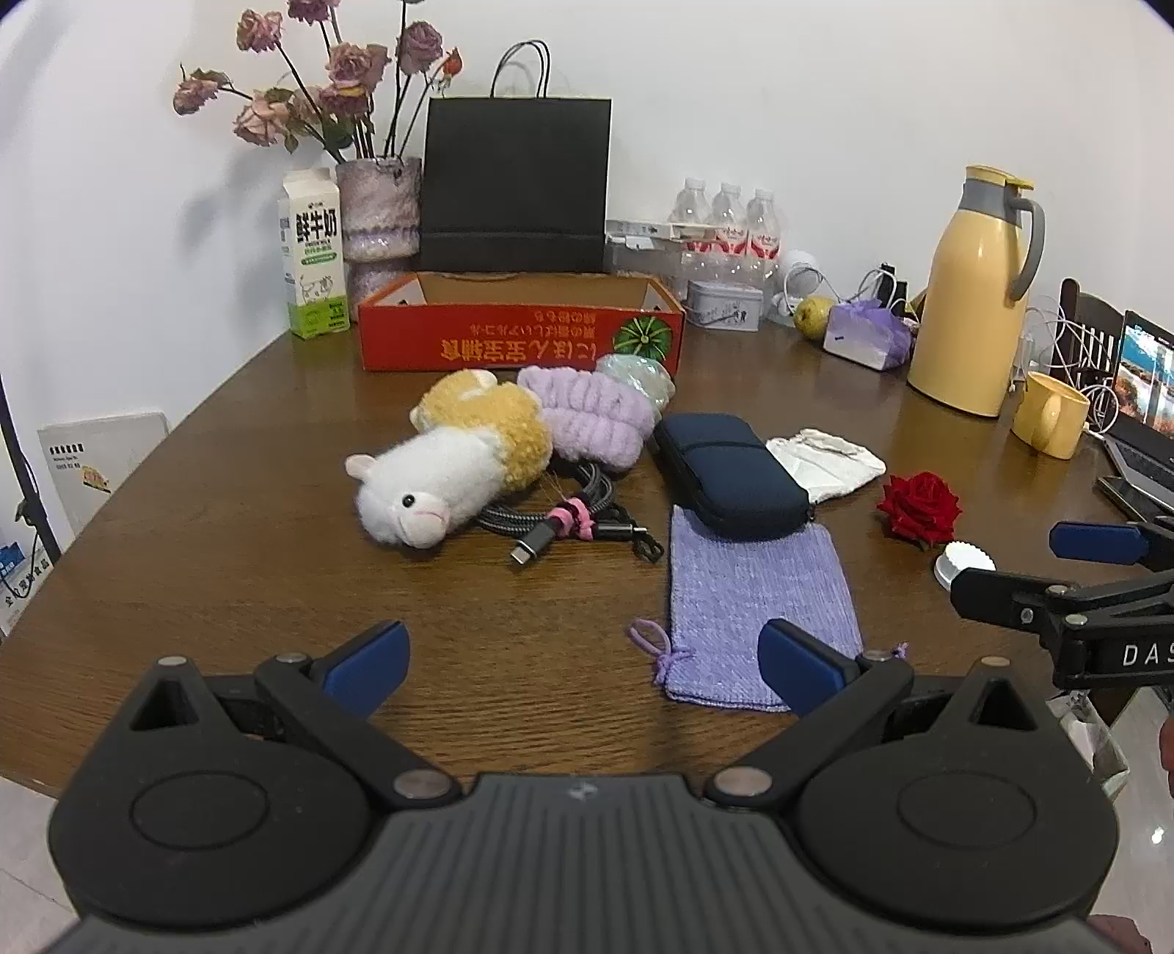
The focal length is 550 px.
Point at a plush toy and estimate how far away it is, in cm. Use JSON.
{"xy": [483, 445], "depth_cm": 28.3}
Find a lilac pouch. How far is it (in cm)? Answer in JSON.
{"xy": [727, 588], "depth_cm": 26.6}
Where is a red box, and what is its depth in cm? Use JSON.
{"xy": [430, 319], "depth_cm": 50.1}
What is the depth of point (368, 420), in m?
0.430
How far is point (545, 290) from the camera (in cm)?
70.6
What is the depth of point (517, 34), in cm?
61.7
